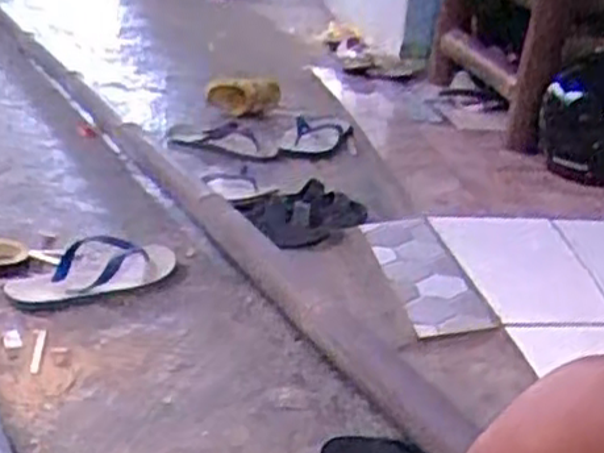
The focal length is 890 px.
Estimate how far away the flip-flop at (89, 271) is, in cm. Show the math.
Opposite edges: (3, 286), (174, 252)
Real span ~ 26.7 cm
Apparent span = sqrt((174 - 3)**2 + (286 - 252)**2) = 174 px
Depth = focal length * real span / apparent span = 890 * 26.7 / 174 = 136.6 cm
